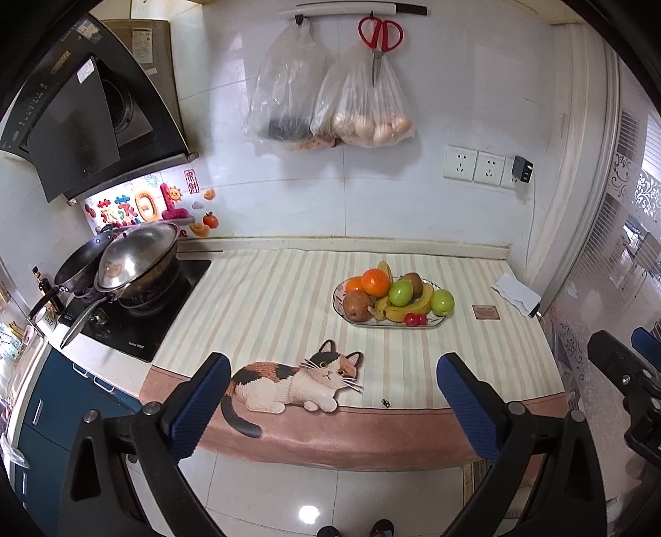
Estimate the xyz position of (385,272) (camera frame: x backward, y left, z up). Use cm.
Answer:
(-61.1, -12.9, 2.1)

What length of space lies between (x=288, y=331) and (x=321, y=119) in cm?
46.2

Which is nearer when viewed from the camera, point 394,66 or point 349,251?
point 394,66

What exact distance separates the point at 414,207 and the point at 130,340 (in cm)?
88.9

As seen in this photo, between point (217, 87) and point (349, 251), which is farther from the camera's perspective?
point (349, 251)

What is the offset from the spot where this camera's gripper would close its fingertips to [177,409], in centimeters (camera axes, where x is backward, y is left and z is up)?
(6.1, 5.5, -1.1)

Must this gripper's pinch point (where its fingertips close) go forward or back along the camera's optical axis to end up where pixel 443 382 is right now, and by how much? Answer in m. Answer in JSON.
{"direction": "back", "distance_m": 0.027}

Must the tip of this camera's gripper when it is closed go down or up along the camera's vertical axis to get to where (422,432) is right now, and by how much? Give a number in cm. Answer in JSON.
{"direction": "down", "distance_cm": 23.3}

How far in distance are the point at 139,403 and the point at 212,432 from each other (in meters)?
0.243

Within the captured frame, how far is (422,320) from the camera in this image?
0.524m

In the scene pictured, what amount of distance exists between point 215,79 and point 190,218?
1.563 feet

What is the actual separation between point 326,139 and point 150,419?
0.541 meters

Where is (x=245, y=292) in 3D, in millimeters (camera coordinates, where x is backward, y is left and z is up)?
(-666, 238, -31)

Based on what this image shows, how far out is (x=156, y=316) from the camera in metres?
0.600

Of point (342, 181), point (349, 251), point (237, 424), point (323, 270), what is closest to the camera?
point (237, 424)

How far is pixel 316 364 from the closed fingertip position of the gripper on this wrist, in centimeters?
39.2

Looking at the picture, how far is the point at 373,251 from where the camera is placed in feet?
2.530

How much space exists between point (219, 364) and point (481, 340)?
574mm

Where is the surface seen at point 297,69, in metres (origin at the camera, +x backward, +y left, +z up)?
(-0.367, 0.069, 0.417)

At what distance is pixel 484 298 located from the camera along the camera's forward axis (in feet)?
1.973

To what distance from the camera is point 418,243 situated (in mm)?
735

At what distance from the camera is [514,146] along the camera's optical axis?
47.9 centimetres

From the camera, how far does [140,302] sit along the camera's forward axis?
22.16 inches

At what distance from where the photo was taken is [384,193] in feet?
2.139

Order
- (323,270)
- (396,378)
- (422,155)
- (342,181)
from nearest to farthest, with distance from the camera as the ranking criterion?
(396,378)
(422,155)
(342,181)
(323,270)

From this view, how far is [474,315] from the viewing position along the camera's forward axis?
1.841 ft

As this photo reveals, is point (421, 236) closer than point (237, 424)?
No
